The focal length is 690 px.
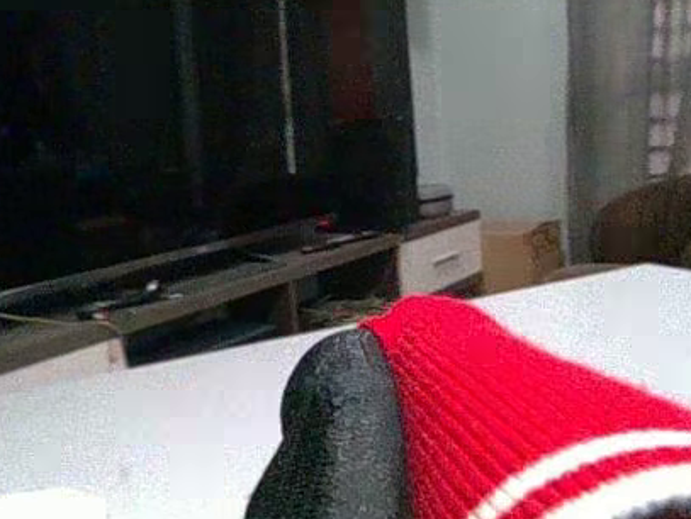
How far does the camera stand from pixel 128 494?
0.48 metres

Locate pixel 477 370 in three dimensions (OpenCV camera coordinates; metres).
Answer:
(0.013, 0.011, 0.068)

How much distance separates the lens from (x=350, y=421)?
68 mm

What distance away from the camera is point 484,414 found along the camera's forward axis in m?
0.06

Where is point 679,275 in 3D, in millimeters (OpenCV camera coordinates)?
(457, 23, 951)

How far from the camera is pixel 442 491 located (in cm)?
5.9

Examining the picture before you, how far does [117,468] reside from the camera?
20.66 inches

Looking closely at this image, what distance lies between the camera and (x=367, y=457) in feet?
0.21

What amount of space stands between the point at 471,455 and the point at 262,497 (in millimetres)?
23

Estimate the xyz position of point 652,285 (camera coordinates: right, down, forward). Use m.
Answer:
(0.403, 0.035, 0.912)

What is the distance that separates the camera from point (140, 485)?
488mm

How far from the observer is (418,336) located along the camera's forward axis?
84mm

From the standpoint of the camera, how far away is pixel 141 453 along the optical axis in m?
0.55
